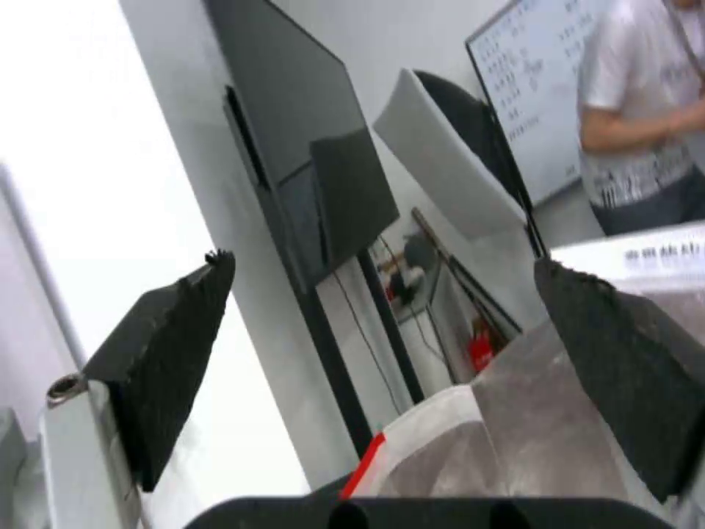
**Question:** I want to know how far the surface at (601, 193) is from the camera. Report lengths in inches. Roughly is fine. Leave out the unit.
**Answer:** 59

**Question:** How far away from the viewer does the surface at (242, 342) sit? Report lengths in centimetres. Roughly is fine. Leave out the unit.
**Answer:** 84

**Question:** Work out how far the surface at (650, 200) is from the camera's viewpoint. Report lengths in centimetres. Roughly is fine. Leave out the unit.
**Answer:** 142

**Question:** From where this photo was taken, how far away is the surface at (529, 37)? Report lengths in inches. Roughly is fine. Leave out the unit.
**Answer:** 91

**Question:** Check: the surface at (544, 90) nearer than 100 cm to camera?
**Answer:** No

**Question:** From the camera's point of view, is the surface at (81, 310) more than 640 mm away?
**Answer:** Yes

